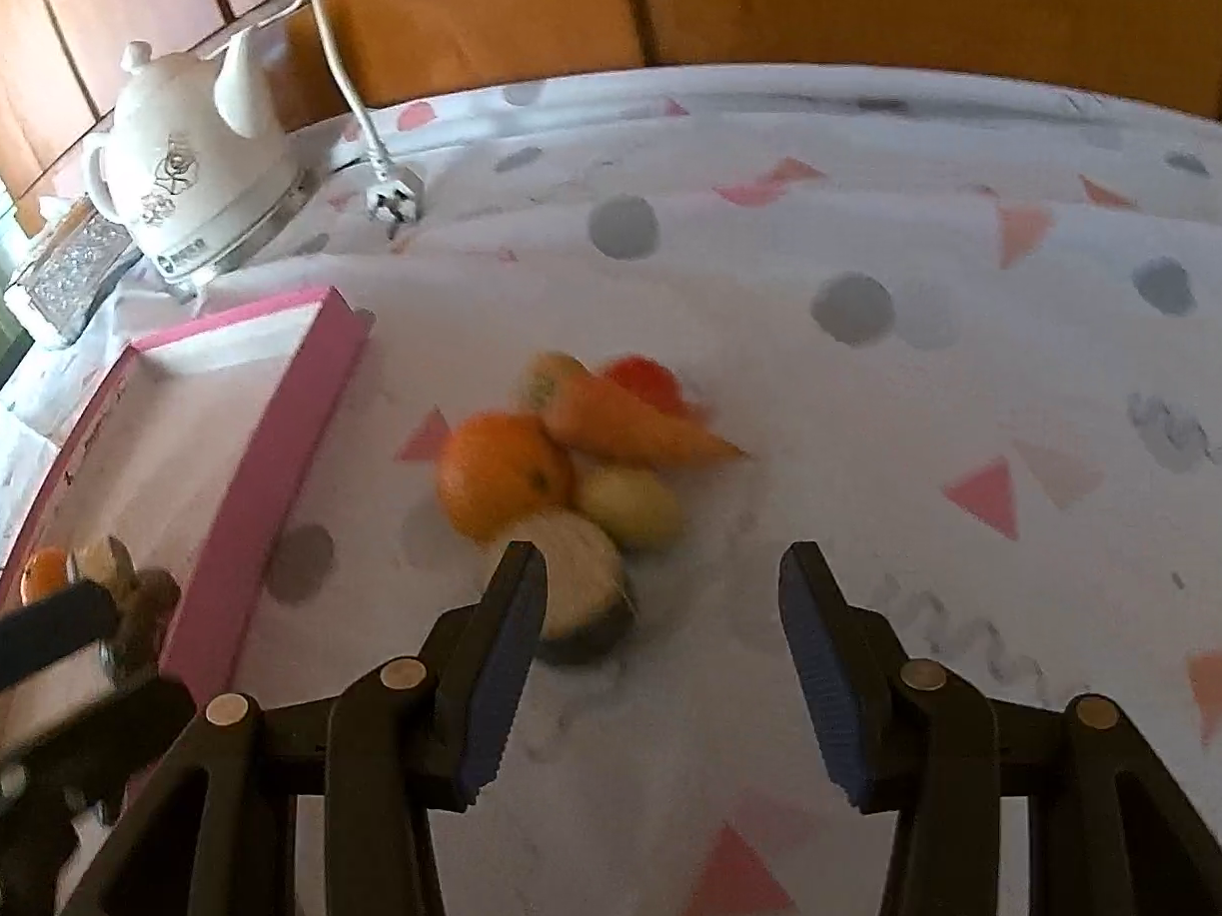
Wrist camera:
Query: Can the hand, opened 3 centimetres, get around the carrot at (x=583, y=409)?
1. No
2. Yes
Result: 2. Yes
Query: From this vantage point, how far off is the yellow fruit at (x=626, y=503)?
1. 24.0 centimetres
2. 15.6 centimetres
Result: 2. 15.6 centimetres
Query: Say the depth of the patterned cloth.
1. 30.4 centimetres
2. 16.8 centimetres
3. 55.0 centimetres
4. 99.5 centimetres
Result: 2. 16.8 centimetres
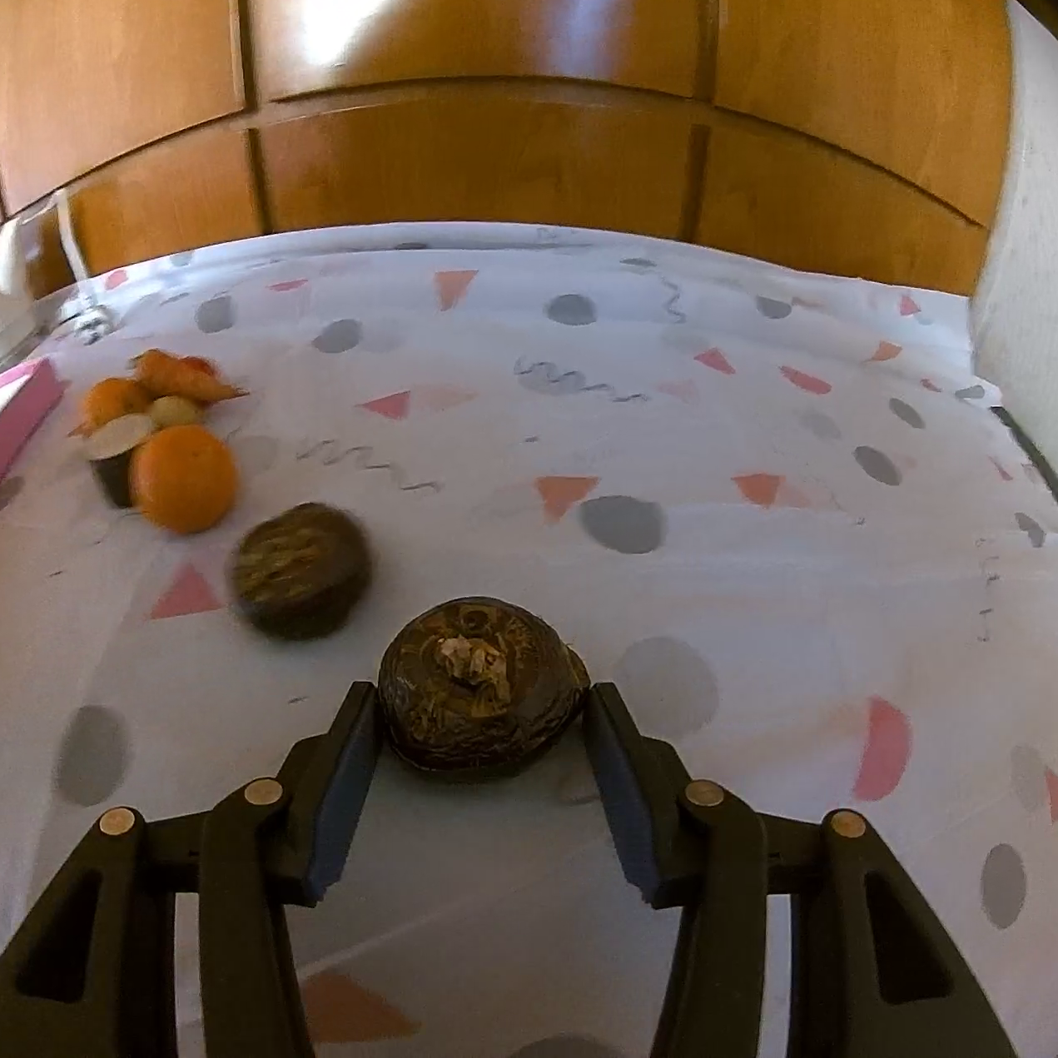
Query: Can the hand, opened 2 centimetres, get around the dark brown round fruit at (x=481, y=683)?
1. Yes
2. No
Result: 2. No
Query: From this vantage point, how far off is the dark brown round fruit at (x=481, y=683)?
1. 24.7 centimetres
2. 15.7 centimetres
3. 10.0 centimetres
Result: 3. 10.0 centimetres
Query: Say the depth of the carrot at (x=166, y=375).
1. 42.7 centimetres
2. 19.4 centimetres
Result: 2. 19.4 centimetres
